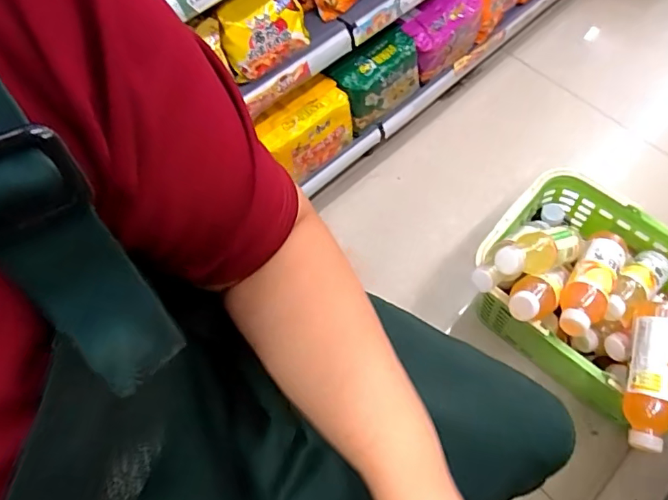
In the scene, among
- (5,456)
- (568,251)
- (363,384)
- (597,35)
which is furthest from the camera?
(597,35)

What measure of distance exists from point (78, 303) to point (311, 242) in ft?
0.564

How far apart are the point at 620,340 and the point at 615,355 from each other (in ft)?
0.095

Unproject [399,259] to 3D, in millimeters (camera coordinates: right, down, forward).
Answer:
(153, 20, 1104)

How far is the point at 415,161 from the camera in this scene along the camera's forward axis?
1.195 m

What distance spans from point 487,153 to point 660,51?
74.8 cm

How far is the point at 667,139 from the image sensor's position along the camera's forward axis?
1.437 meters

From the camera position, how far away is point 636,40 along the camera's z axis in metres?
1.407

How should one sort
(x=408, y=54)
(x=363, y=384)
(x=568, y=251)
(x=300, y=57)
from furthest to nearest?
(x=408, y=54)
(x=300, y=57)
(x=568, y=251)
(x=363, y=384)

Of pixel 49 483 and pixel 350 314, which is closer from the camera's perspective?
pixel 49 483

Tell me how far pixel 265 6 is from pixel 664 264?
775 millimetres

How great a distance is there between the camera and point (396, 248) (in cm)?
111.1

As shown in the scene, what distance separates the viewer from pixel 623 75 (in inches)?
57.35

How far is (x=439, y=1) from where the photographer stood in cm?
101.7

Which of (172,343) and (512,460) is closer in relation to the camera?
(172,343)

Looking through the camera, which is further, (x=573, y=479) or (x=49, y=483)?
(x=573, y=479)

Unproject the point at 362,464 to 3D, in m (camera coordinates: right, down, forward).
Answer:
(0.019, 0.127, 0.305)

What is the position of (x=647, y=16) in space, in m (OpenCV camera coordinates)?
(0.968, -0.721, 1.364)

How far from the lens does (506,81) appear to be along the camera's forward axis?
1258 millimetres

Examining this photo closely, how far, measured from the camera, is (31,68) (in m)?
0.158

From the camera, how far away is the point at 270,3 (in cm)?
75.9

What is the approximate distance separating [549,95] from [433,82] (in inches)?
15.14

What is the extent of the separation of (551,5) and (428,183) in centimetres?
63.5
